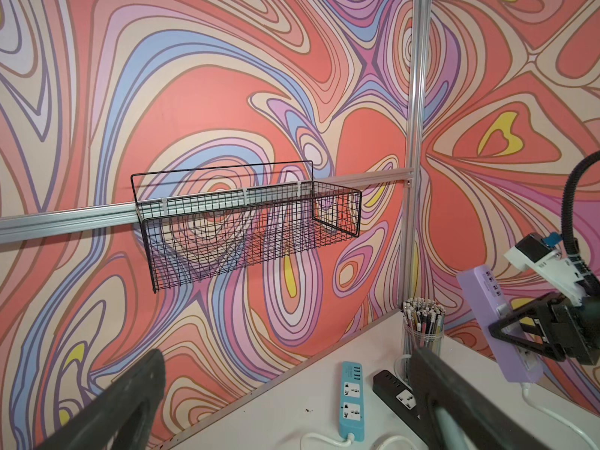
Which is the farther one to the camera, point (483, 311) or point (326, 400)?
point (326, 400)

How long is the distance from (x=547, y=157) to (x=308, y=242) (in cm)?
56.0

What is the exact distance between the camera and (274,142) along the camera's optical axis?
0.58 metres

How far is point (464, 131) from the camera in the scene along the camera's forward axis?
711 millimetres

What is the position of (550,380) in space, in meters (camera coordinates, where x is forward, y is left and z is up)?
(0.645, -0.604, -0.351)

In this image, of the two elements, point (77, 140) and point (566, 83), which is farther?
point (566, 83)

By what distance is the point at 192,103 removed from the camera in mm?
468

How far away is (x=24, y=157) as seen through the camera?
34.0 centimetres

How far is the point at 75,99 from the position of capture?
367 millimetres

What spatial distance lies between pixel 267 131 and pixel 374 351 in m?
0.63

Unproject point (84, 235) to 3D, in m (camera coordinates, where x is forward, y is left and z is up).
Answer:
(0.399, 0.359, -0.017)

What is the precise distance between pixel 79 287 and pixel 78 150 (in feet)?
0.70

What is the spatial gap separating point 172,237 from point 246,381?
0.40m

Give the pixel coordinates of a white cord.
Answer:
[549,412]

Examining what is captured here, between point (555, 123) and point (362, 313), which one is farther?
point (362, 313)

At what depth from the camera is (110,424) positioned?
2.59 inches

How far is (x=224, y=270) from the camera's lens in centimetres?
55.4

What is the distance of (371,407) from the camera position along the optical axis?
574 millimetres
